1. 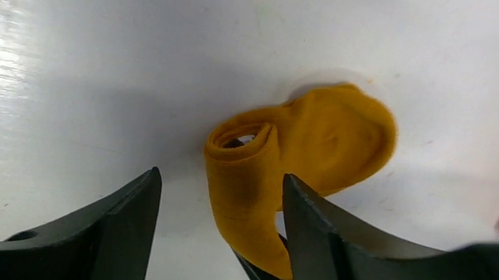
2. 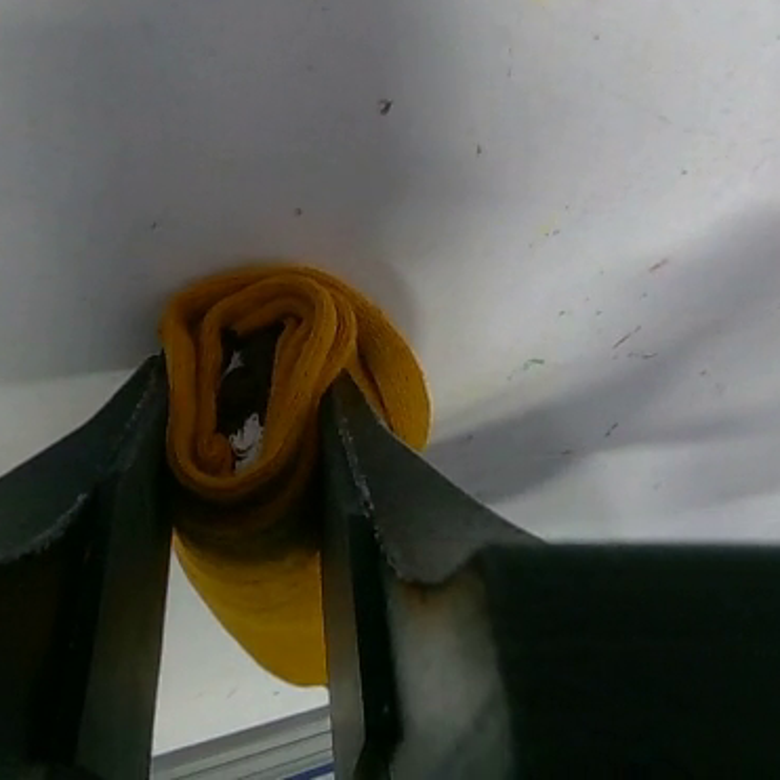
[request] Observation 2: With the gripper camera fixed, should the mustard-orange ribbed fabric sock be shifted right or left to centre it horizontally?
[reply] right
